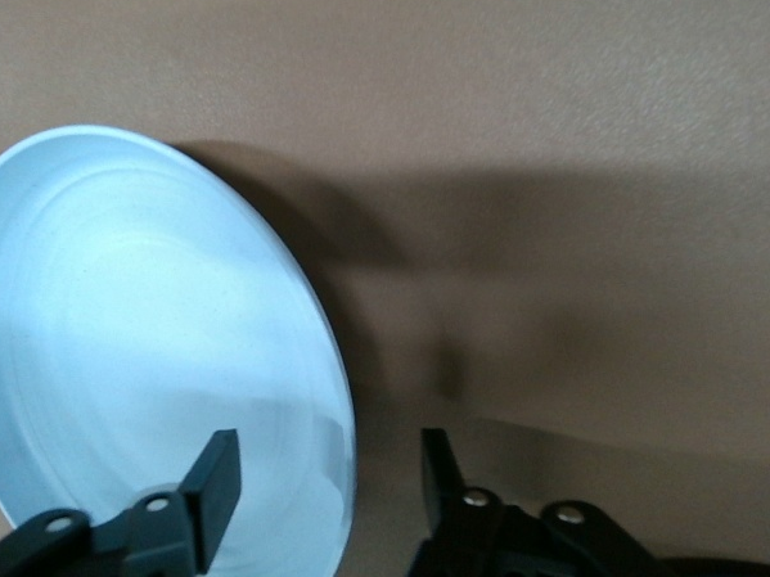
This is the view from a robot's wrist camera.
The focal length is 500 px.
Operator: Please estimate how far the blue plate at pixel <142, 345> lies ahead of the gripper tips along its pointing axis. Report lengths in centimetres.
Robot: approx. 4.4 cm
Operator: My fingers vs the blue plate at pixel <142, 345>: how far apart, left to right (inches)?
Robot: left: 3.1 in
